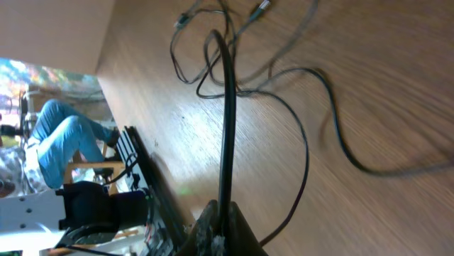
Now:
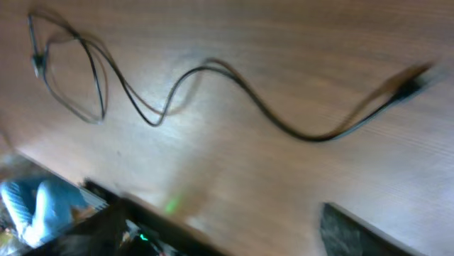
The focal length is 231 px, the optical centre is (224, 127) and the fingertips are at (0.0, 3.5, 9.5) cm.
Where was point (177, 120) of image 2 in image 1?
[253, 107]
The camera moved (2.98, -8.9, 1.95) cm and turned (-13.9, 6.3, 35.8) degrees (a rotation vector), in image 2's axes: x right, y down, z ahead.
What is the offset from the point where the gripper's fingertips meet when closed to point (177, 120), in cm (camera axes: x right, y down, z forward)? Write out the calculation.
In image 1: (253, 107)
Lens distortion: small
Without the rotation = (253, 107) rotated by (13.9, -6.3, -35.8) degrees = (194, 46)
Shift in y = 46 - 120 = -74 px
Pixels from centre = 46 - 127 = -81 px
Depth = (focal length × move down - pixels from centre × move ahead) / shift = (231 × (-8.9) - (-81) × 1.95) / (-74) = (-2055.9 - (-157.95)) / (-74) = -1897.95 / (-74) = 25.6 cm
Right of the camera = (x - centre x) × depth / focal length = (177 - 224) × 25.6 / 231 = -5.2 cm
Down from the camera = (y - centre y) × depth / focal length = (120 - 127) × 25.6 / 231 = -0.8 cm
From the fingertips = (right, down, depth) - fingertips = (-5.2, -0.8, 25.6) - (0.0, 3.5, 9.5) = (-5.2, -4.3, 16.1) cm
Between the fingers? no
